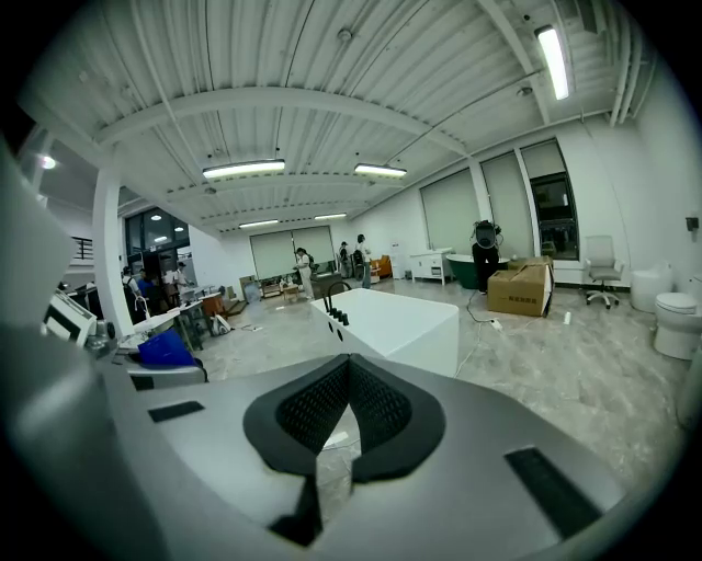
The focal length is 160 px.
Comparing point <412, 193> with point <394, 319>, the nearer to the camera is point <394, 319>.
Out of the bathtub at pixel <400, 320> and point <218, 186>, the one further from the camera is point <218, 186>.
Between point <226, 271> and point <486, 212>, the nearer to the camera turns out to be point <486, 212>.
